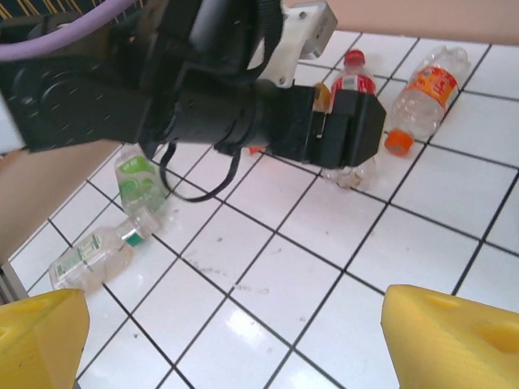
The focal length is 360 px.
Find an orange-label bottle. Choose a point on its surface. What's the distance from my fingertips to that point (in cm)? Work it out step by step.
Where the fingertips would meet: at (234, 306), depth ≈ 9.3 cm
Orange-label bottle: at (432, 80), depth ≈ 44.2 cm
Forward = object depth − fingertip depth = 44.2 − 9.3 = 34.9 cm
Right of the fingertips ≈ 25.3 cm
Down from the fingertips ≈ -14.9 cm
Total distance = √(forward² + right² + down²) = √(34.9² + 25.3² + (-14.9)²) = 45.6 cm
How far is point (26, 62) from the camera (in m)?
0.177
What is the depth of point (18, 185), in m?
0.688
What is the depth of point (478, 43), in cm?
52.0
